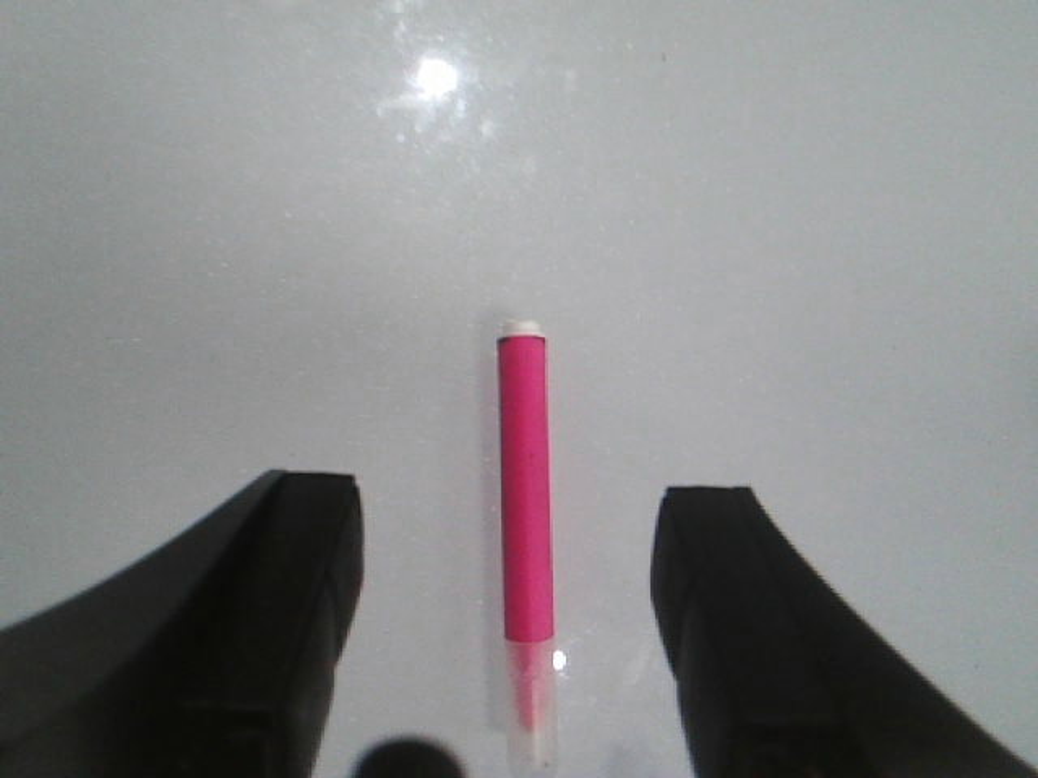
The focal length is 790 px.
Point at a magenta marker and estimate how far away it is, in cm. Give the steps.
Location: (521, 349)
Edges: (504, 548), (551, 547)
Size in the image = sqrt((551 - 504)^2 + (548 - 547)^2) = 47 px
Actual size: about 1.4 cm
Depth = focal length * actual size / size in the image = 790 * 1.4 / 47 = 23.5 cm
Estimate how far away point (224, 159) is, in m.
0.268
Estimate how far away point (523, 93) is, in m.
0.276
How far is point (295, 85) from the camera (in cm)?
27.3
